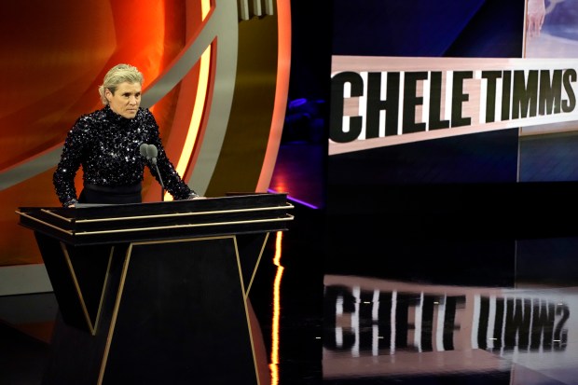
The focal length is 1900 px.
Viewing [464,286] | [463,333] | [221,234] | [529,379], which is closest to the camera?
[221,234]

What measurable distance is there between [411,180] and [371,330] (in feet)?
25.5

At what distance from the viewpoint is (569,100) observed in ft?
62.6

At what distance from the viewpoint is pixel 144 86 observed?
12547 millimetres

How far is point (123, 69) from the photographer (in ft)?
23.5

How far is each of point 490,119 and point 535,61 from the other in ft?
2.42

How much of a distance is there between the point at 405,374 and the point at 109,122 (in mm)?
2301

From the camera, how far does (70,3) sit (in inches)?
491

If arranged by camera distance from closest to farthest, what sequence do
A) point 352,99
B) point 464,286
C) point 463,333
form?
point 463,333
point 464,286
point 352,99

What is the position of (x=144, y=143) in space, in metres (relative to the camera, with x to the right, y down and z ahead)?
(-0.57, -0.19, 7.44)

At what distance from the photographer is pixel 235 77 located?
42.3 feet

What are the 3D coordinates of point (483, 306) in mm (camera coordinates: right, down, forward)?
(1200, 702, 11734)

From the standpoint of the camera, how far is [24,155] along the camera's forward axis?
12187mm

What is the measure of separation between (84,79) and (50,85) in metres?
0.29

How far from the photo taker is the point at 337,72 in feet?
56.4

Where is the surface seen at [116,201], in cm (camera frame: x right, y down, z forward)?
(-67, 4, 739)

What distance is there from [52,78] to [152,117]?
4.90m

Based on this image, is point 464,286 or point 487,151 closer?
point 464,286

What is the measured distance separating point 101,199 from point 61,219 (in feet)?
2.67

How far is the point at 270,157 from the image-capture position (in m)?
13.3

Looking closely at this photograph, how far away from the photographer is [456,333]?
412 inches

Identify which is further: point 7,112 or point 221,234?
point 7,112

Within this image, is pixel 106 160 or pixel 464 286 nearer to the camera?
pixel 106 160
